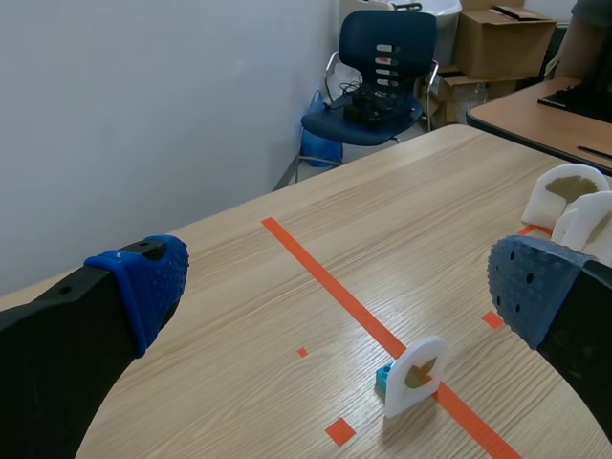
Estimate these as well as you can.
Roughly how far is the spot at pixel <404, 356> from the spot at pixel <277, 299> in the actual scene?
[a] 9.3 centimeters [b] 86.2 centimeters [c] 19.6 centimeters [d] 41.1 centimeters
[c]
Need depth of the spot at pixel <492, 138> from the camera.
[a] 78.3 centimeters [b] 124.8 centimeters [c] 198.9 centimeters [d] 317.0 centimeters
[a]
Measured from the camera, is the spot at pixel <591, 123> farther than the spot at pixel <277, 299>?
[a] No [b] Yes
[b]
Estimate, in the real 3D scene, the distance from the spot at pixel <492, 138> to the spot at pixel <28, 136>.
[a] 166.5 centimeters [b] 49.2 centimeters [c] 90.5 centimeters [d] 26.8 centimeters
[c]
Which lies at a shorter distance from the camera: the spot at pixel <404, 356> or the spot at pixel <470, 27>?
[a] the spot at pixel <470, 27> [b] the spot at pixel <404, 356>
[b]
please estimate depth for the spot at pixel <34, 251>
[a] 73.5 centimeters [b] 152.1 centimeters
[a]
